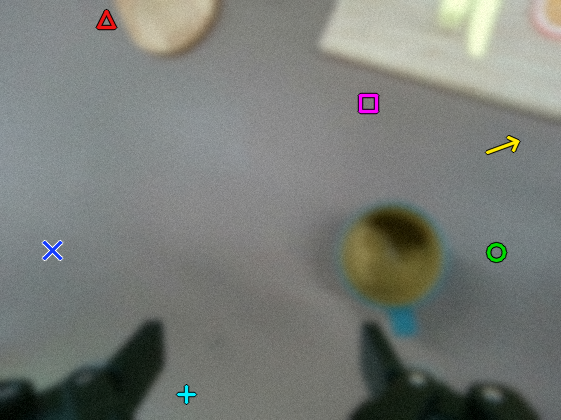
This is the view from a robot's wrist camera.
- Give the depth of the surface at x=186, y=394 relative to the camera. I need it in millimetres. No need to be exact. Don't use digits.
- Three hundred ninety-three millimetres
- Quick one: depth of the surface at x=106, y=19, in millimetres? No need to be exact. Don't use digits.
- Four hundred ninety-five millimetres
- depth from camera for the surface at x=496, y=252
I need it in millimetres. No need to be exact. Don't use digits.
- Three hundred twenty-seven millimetres
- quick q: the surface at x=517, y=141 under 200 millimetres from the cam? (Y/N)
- N
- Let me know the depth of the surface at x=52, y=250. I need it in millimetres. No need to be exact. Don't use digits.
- Four hundred seventy millimetres
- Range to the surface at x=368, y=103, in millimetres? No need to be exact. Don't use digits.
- Three hundred seventy-eight millimetres
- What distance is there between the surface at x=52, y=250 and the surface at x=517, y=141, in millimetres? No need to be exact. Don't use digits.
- Five hundred eighty-three millimetres
